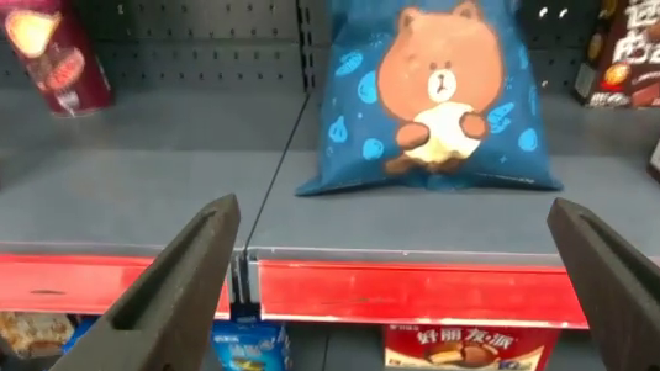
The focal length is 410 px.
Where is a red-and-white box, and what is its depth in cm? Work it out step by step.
Position in the image: (486, 349)
Opposite edges: (384, 346), (551, 351)
Apparent span = √((551 - 384)² + (351 - 346)²) = 167 px
Physical span ≈ 24.1 cm
Distance from the camera = focal length × physical span / apparent span = 410 × 24.1 / 167 = 59.2 cm
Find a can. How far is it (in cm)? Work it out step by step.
Position in the image: (42, 26)
Opposite edges: (26, 66), (84, 31)
Apparent span = √((84 - 26)² + (66 - 31)²) = 68 px
Physical span ≈ 6.6 cm
Distance from the camera = focal length × physical span / apparent span = 410 × 6.6 / 68 = 39.8 cm
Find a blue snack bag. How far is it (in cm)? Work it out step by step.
Position in the image: (432, 123)
Opposite edges: (325, 97), (537, 92)
Apparent span = √((537 - 325)² + (97 - 92)²) = 212 px
Physical span ≈ 14.0 cm
Distance from the camera = focal length × physical span / apparent span = 410 × 14.0 / 212 = 27.1 cm
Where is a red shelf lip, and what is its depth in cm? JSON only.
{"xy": [28, 282], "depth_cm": 28.0}
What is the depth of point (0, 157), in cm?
36.9
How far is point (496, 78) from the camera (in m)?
0.24
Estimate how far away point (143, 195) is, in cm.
31.1
